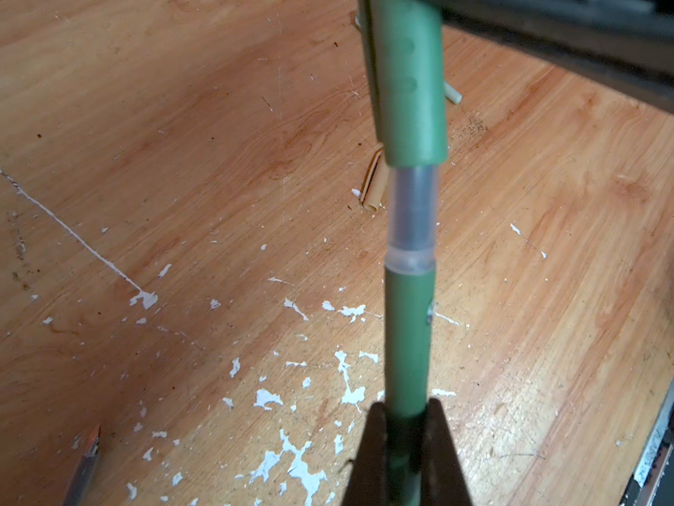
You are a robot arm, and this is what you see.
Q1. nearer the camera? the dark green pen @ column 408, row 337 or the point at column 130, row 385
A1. The dark green pen @ column 408, row 337.

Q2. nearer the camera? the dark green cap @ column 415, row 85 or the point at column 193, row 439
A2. The dark green cap @ column 415, row 85.

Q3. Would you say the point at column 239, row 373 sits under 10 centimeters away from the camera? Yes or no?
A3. No.

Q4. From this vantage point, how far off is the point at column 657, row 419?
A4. 25.9 centimeters.

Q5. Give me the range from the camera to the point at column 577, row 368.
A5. 26.6 centimeters.

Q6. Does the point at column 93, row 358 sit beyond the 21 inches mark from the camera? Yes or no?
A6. No.

